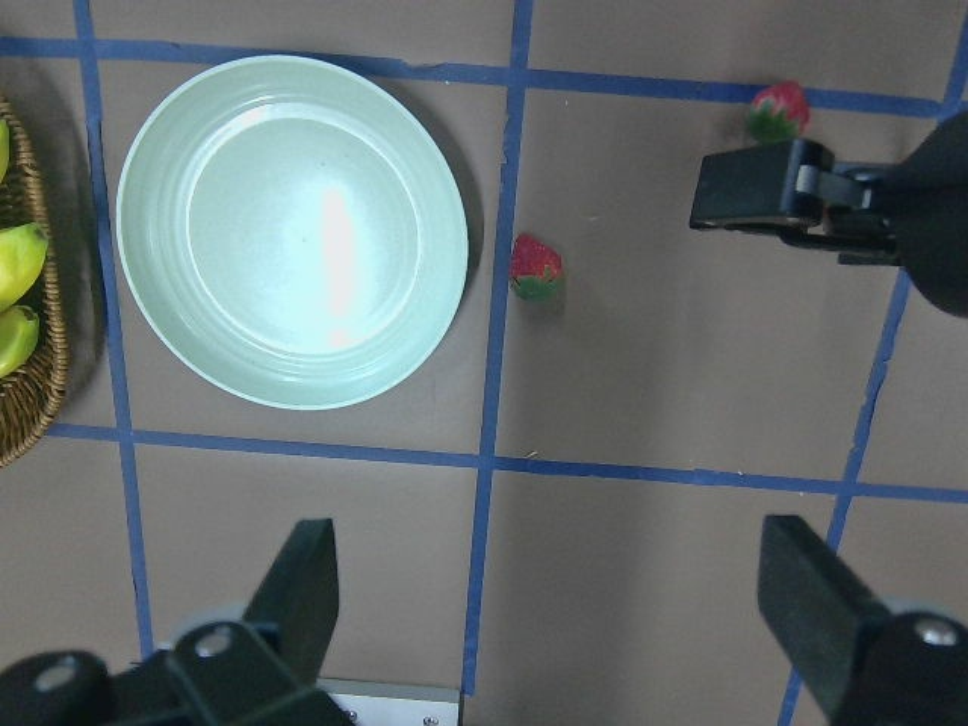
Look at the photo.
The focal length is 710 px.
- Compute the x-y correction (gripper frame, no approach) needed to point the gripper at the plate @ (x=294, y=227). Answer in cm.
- left by 13.5 cm, up by 6.2 cm
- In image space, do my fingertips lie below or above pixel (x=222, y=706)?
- above
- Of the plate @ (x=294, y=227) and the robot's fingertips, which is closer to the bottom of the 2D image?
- the robot's fingertips
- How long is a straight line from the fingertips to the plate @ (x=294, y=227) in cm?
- 30.5 cm
